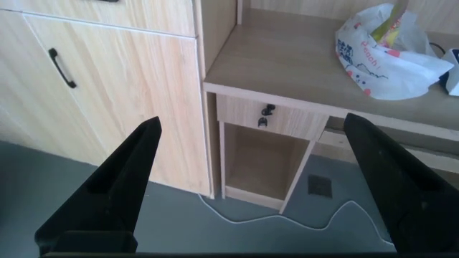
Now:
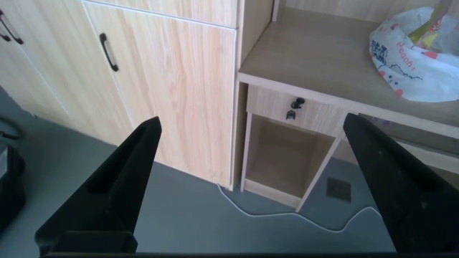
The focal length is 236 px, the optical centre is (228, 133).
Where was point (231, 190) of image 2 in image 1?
[212, 198]
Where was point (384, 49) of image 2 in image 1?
[349, 48]
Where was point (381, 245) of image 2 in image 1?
[364, 238]
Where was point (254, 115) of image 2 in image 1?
[226, 124]
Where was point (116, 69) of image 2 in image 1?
[73, 85]
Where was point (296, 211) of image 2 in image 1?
[280, 213]
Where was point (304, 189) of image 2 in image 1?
[285, 191]
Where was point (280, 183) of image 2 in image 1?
[261, 187]
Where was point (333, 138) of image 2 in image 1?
[308, 141]
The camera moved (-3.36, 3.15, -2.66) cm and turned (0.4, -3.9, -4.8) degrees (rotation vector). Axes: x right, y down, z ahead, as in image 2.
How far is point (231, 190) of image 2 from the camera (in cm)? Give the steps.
Same point in image 1: (212, 198)
Lens distortion: small
Without the rotation = (212, 198) rotated by (-0.4, 3.9, 4.8) degrees = (223, 199)
Parallax in y = 199 - 190 = 9 px, too small to triangulate
Estimated depth ~ 99.9 cm
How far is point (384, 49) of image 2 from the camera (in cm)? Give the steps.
Same point in image 1: (349, 48)
Lens distortion: small
Without the rotation = (349, 48) rotated by (-0.4, 3.9, 4.8) degrees = (377, 58)
Parallax in y = 58 - 49 = 9 px, too small to triangulate
Estimated depth ~ 56.1 cm
